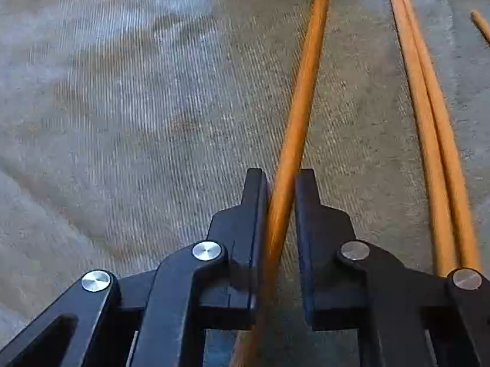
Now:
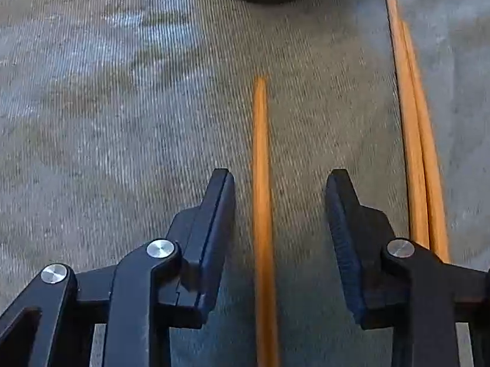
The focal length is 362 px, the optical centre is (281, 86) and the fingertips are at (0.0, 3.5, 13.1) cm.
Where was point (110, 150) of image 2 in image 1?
[133, 100]
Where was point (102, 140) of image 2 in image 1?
[127, 92]
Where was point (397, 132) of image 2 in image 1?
[402, 75]
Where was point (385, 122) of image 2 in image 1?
[389, 67]
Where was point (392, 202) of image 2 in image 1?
[403, 137]
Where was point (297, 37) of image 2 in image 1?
out of view
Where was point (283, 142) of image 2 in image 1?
[293, 86]
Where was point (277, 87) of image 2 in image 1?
[285, 40]
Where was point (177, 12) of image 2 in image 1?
out of view
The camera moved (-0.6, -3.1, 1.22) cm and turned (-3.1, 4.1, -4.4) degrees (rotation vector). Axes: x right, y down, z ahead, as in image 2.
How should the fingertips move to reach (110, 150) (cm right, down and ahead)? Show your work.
Match in image 1: (133, 100)
Lens distortion: too large to triangulate
Depth ≈ 12.4 cm
Right of the camera ≈ -6.5 cm
Down from the camera ≈ 2.4 cm
From the fingertips = (right, down, depth) − fingertips = (-6.5, 2.4, 12.4) − (0.0, 3.5, 13.1) = (-6.5, -1.1, -0.7) cm
Between the fingers? no
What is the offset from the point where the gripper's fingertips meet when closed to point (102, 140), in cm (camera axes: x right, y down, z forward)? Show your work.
Match in image 1: (127, 92)
Lens distortion: too large to triangulate
Depth ≈ 12.5 cm
Right of the camera ≈ -6.8 cm
Down from the camera ≈ 2.0 cm
From the fingertips = (right, down, depth) − fingertips = (-6.8, 2.0, 12.5) − (0.0, 3.5, 13.1) = (-6.8, -1.5, -0.6) cm
Between the fingers? no
